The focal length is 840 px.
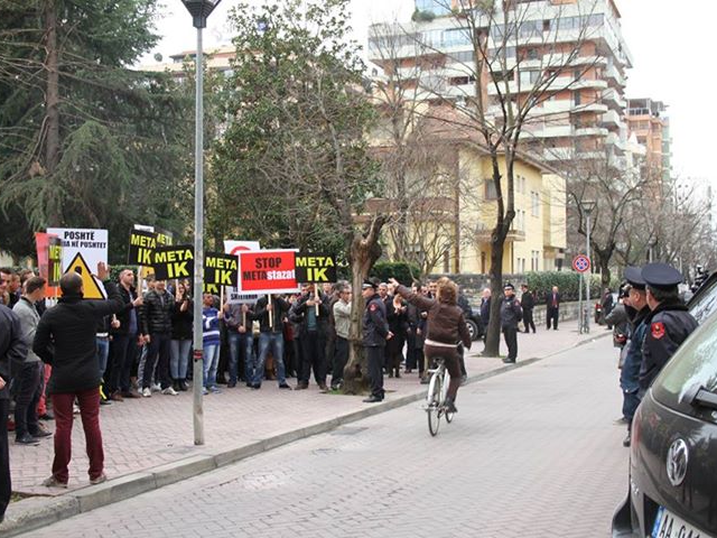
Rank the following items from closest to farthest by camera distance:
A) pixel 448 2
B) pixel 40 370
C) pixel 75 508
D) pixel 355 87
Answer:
pixel 75 508 < pixel 40 370 < pixel 448 2 < pixel 355 87

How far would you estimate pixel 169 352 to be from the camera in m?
14.4

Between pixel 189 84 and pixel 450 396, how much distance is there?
89.1ft

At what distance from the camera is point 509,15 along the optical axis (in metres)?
24.2

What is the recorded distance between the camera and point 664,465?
10.3 feet

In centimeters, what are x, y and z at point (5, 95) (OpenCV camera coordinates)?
(-1155, -566, 2761)

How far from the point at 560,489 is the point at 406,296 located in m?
4.51

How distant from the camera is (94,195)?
1047 inches

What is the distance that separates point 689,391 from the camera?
321 centimetres

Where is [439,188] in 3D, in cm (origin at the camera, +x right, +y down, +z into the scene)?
(331, -327, 3417)

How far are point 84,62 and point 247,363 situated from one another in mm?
14401

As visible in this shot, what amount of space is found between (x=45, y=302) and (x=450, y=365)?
19.5 feet

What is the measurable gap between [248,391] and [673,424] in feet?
40.6

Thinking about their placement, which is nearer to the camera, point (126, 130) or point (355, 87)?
point (126, 130)

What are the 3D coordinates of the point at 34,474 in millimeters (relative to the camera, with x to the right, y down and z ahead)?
(-3163, 2005, 8235)

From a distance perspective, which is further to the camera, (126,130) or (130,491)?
(126,130)

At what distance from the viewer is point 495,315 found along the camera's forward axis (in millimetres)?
22900

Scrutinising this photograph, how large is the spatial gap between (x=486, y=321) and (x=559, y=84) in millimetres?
54813

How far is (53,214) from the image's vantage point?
2514 cm

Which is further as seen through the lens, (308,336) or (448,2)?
(448,2)

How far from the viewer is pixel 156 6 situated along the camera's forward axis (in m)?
29.9

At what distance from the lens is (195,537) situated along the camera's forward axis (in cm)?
644

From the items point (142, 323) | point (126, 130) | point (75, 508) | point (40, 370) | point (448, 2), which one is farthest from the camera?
point (126, 130)
